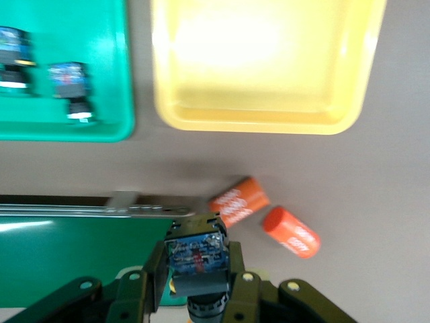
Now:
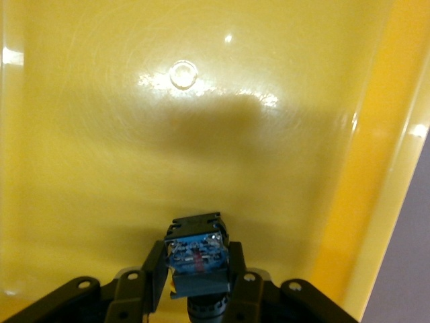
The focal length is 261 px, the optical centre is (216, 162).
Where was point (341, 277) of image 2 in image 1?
[355, 60]
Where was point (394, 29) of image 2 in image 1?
out of view
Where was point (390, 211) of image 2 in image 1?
[377, 15]
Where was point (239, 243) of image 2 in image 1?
on the gripper
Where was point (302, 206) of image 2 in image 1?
[332, 30]
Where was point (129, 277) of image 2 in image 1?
on the gripper
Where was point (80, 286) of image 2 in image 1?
on the gripper
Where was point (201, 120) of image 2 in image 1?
out of view
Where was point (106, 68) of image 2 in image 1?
out of view
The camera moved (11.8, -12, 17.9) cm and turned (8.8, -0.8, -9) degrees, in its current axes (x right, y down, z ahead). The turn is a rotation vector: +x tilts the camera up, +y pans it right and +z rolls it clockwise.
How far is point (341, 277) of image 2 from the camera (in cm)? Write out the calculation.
Match in image 1: (355, 60)
Lens distortion: small
Without the rotation = (355, 60) rotated by (-8.8, 0.8, 9) degrees = (365, 125)
Disparity in y = 125 − 277 = -152 px
Pixels from centre = 125 − 162 = -37 px
Depth = (focal length × move down − pixels from centre × move ahead) / disparity = (261 × (-12) − (-37) × 17.9) / (-152) = (-3132 − (-662.3)) / (-152) = -2469.7 / (-152) = 16.2 cm
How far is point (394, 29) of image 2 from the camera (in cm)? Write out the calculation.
Match in image 1: out of view, so can't triangulate
Estimated depth ≈ 14.6 cm
